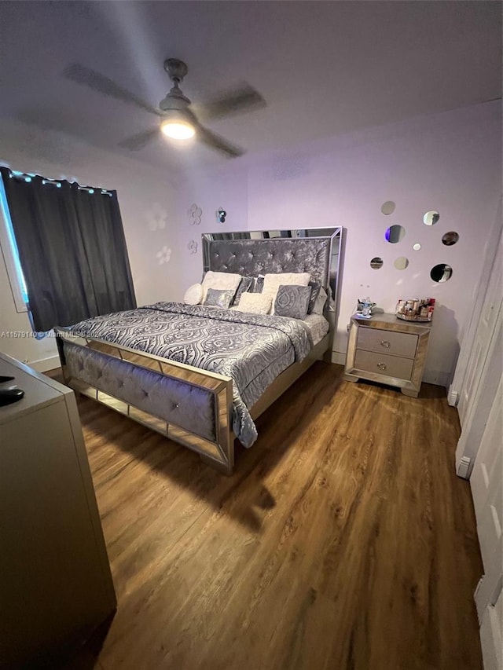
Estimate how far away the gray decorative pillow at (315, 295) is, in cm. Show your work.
Edges: (318, 282), (307, 313)
True size ≈ 36.7 cm
Size in the image = √((318 - 307)² + (313 - 282)²) = 33 px
Focal length ≈ 260 px
Depth = focal length × true size / size in the image = 260 × 36.7 / 33 = 289.2 cm
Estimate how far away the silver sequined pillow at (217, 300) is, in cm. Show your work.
Edges: (205, 296), (233, 299)
True size ≈ 32.8 cm
Size in the image = √((233 - 205)² + (299 - 296)²) = 28 px
Depth = focal length × true size / size in the image = 260 × 32.8 / 28 = 304.6 cm
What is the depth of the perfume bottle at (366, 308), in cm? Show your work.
Edges: (367, 298), (366, 319)
True size ≈ 21.2 cm
Size in the image = √((367 - 366)² + (319 - 298)²) = 21 px
Depth = focal length × true size / size in the image = 260 × 21.2 / 21 = 262.5 cm
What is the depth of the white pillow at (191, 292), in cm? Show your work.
Edges: (194, 284), (194, 305)
True size ≈ 26.1 cm
Size in the image = 305 - 284 = 21 px
Depth = focal length × true size / size in the image = 260 × 26.1 / 21 = 323.1 cm
